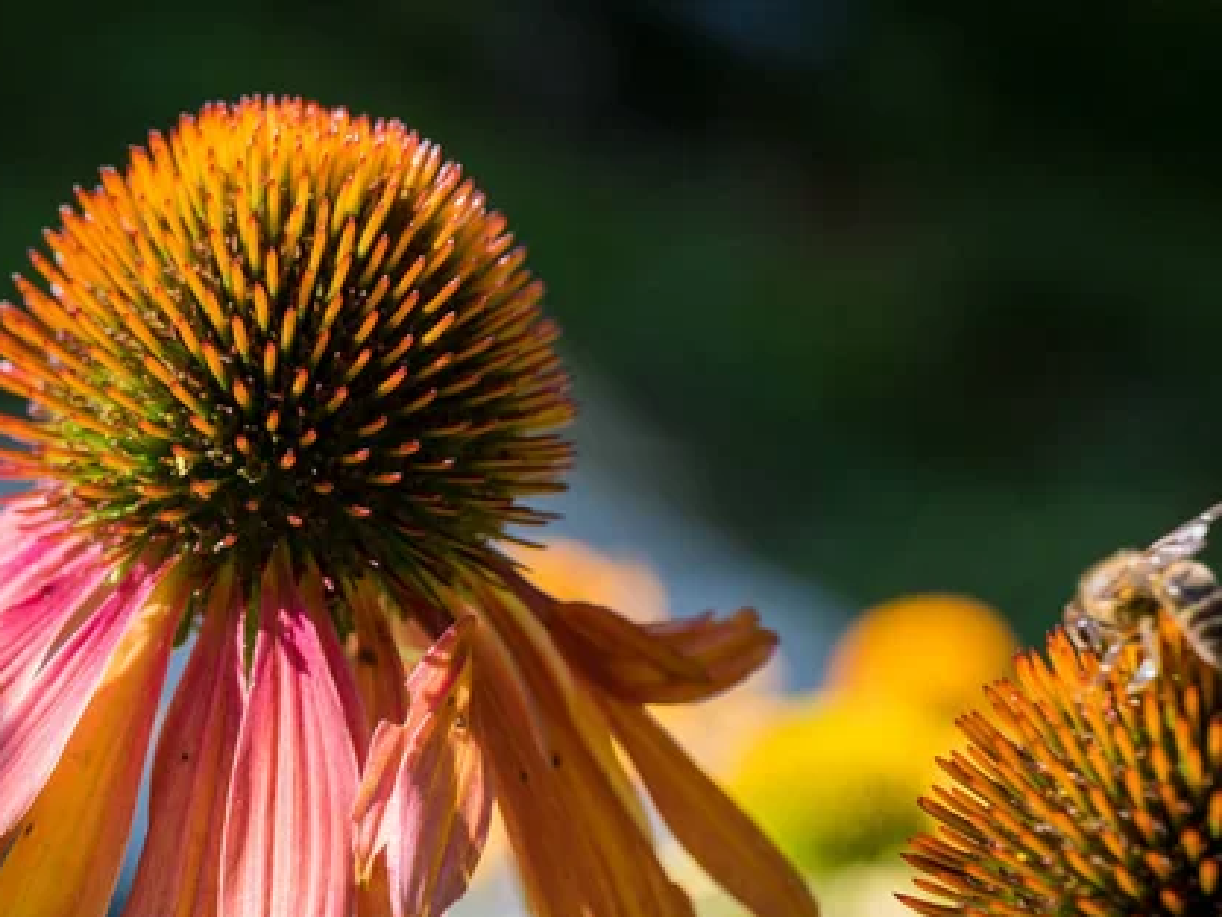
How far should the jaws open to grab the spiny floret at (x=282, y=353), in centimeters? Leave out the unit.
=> 3.6
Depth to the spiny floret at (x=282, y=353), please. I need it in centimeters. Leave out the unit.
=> 21.0
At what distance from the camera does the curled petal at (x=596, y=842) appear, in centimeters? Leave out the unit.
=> 20.8
